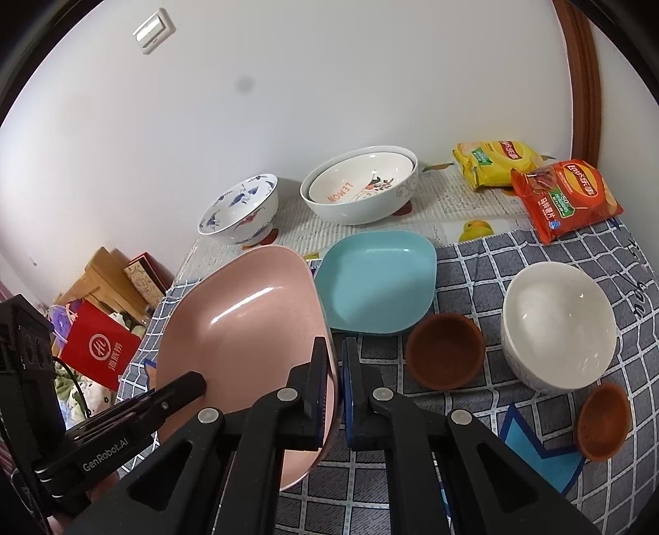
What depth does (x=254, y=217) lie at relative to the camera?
1.301 feet

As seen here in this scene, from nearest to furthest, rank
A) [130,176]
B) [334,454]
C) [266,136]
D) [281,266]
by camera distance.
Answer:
[281,266], [334,454], [266,136], [130,176]

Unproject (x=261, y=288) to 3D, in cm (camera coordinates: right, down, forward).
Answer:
(-5.1, 0.6, 17.1)

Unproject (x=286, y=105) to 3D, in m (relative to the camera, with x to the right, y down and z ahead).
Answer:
(-0.091, -0.330, 0.388)

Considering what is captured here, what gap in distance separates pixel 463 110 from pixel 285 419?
1.745ft

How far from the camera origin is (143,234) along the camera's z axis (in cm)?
63.6

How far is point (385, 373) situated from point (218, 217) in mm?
453

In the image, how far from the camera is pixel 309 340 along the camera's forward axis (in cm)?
13.9

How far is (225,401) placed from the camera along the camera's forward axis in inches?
5.80

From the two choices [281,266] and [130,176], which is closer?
[281,266]

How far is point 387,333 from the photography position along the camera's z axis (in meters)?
0.23

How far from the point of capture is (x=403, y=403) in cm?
7.1

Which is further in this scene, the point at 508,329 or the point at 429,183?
the point at 429,183

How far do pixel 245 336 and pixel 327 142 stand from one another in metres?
0.42

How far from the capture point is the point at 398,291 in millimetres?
286

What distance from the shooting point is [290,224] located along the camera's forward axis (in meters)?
0.47

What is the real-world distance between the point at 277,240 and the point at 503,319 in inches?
15.04

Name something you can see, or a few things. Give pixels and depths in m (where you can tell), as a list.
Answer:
- white bowl (558, 325)
- blue plate (379, 280): 0.305 m
- brown bowl (445, 350): 0.215 m
